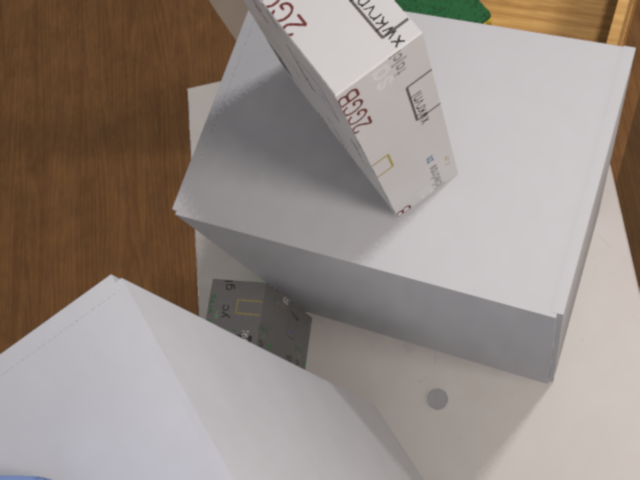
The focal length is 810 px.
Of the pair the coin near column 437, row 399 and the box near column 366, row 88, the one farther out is the coin.
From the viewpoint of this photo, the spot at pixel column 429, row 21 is 25.7 inches away.
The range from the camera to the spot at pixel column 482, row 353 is 33.8 inches.
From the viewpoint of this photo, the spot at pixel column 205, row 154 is 26.3 inches away.
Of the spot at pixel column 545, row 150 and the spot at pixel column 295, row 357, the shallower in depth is the spot at pixel column 545, row 150.
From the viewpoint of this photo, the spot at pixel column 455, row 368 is 37.7 inches away.
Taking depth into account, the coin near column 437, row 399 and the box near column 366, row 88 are 23.4 inches apart.
